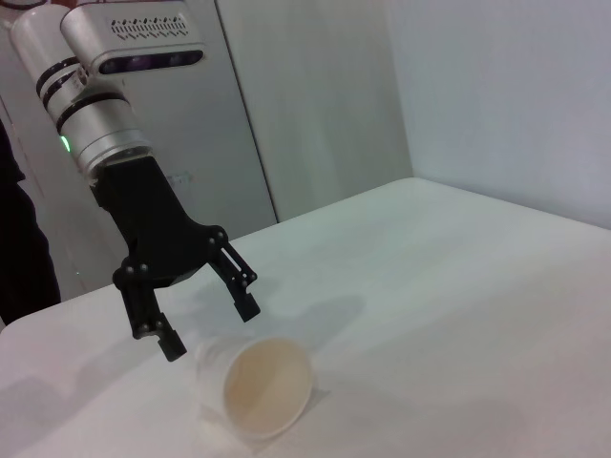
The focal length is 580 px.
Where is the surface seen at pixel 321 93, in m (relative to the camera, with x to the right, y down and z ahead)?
(0.022, -0.325, 1.365)

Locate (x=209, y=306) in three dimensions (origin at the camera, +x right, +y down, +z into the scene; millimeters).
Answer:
(-113, 84, 638)

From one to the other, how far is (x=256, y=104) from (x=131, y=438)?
1.363 m

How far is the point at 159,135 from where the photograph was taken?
1.761 m

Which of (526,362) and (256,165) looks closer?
(526,362)

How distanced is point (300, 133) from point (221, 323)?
1003mm

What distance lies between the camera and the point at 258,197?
1.905 metres

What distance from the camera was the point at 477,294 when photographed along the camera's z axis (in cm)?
54.6

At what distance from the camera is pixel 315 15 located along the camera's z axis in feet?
4.192

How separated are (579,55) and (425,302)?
0.282 metres

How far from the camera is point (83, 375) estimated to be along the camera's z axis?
56.0 centimetres

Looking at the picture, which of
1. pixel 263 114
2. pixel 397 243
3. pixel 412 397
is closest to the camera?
pixel 412 397

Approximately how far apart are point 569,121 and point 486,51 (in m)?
0.133

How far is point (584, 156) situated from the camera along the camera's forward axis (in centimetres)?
60.4

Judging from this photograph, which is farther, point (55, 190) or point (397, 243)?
point (55, 190)

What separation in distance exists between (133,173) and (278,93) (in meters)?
1.192

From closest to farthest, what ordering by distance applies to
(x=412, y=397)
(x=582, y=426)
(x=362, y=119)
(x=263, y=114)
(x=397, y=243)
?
(x=582, y=426) < (x=412, y=397) < (x=397, y=243) < (x=362, y=119) < (x=263, y=114)

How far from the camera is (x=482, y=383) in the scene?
1.404ft

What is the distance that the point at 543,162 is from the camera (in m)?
0.659

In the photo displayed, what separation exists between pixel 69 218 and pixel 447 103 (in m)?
1.385

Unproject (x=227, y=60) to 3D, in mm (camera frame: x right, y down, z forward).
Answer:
(-252, -509, 1738)

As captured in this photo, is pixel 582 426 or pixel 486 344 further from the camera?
pixel 486 344

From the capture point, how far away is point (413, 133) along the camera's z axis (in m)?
0.870
